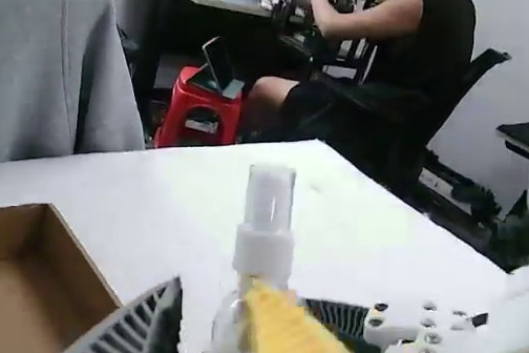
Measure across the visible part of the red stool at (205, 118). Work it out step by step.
Actual size ≈ 26.0 cm
Edge pixels: (170, 105), (236, 130)
Size in the image = √((236 − 170)² + (130 − 105)²) = 71 px
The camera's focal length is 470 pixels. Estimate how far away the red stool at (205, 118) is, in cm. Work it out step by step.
Depth = focal length × actual size / size in the image = 470 × 26.0 / 71 = 172.1 cm
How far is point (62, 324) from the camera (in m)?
0.344
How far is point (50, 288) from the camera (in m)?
0.369
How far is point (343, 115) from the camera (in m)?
1.609
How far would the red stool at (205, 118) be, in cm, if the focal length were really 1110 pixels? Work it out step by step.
Depth = focal length × actual size / size in the image = 1110 × 26.0 / 71 = 406.5 cm
